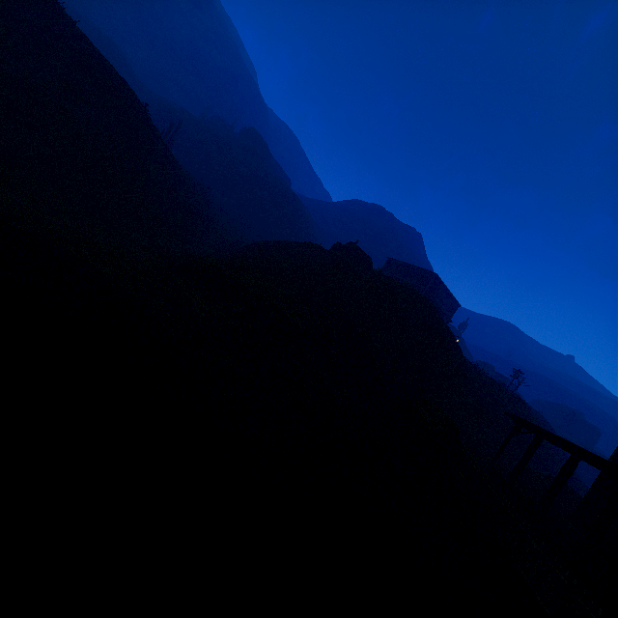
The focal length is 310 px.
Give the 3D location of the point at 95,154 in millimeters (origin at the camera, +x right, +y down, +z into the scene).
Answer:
(-14071, -10132, 20328)

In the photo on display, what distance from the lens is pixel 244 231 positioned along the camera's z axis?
4912 cm

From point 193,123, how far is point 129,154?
38.7 metres

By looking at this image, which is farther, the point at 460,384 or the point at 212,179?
the point at 212,179

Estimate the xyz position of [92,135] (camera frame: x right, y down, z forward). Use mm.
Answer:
(-14283, -11420, 20359)

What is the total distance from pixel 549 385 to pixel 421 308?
259 ft

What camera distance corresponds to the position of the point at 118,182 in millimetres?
21484

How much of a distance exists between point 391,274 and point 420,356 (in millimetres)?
24067

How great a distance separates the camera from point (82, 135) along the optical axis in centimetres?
1991

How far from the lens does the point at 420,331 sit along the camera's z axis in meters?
22.1

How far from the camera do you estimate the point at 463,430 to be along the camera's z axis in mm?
20641

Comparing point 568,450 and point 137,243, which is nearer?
point 568,450

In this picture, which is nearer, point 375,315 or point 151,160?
point 375,315

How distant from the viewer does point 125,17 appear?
6675 cm

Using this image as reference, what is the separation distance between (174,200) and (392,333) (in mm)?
21702

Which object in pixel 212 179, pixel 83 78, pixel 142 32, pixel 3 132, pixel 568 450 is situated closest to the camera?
pixel 568 450

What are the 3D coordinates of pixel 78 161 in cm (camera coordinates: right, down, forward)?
(-1446, -925, 1941)

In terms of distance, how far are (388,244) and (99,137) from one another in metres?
66.1

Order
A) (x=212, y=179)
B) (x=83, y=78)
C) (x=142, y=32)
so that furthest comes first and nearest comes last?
(x=142, y=32)
(x=212, y=179)
(x=83, y=78)

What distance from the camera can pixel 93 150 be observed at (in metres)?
20.3

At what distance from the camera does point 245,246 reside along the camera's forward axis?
102ft

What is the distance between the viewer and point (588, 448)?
48625mm

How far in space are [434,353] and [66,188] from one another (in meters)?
25.5
